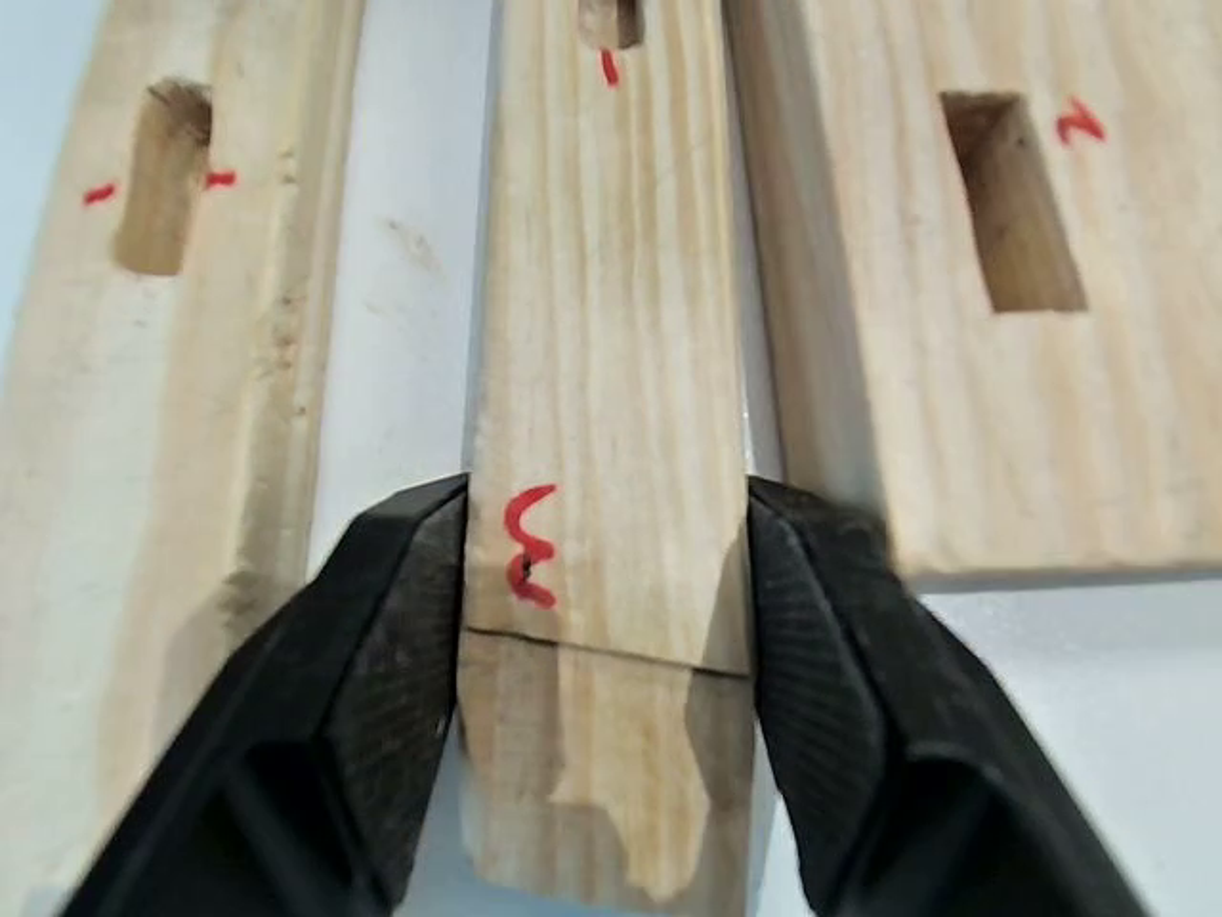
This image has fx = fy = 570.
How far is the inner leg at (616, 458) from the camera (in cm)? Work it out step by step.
Physical span ≈ 4.1 cm
Opposite edges: (472, 458), (745, 458)
Span in pixels = 745 - 472 = 273 px
Distance from the camera = focal length * physical span / span in pixels = 570 * 4.1 / 273 = 8.6 cm
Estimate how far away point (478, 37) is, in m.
0.13
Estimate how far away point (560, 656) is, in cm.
8.2
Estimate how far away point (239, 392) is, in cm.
9.7
